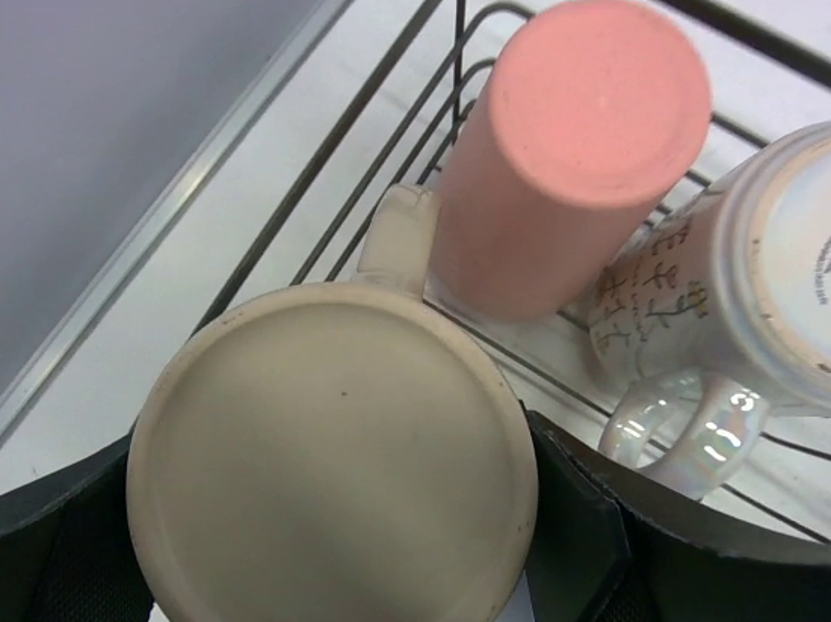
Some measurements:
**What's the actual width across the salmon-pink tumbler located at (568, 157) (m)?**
0.060

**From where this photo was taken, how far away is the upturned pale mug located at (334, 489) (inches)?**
4.1

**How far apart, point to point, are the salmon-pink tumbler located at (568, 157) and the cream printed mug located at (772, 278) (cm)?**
6.6

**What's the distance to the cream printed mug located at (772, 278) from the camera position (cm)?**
16.2

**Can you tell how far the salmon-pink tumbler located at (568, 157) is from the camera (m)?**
0.158

